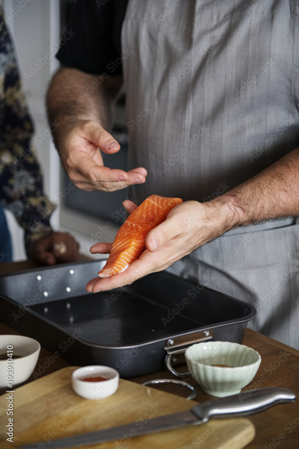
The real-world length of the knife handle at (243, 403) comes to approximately 11.0 cm.
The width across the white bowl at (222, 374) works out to 8.4 cm.
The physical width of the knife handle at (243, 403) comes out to 2.4 cm.
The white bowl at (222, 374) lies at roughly 80.6 cm from the camera.
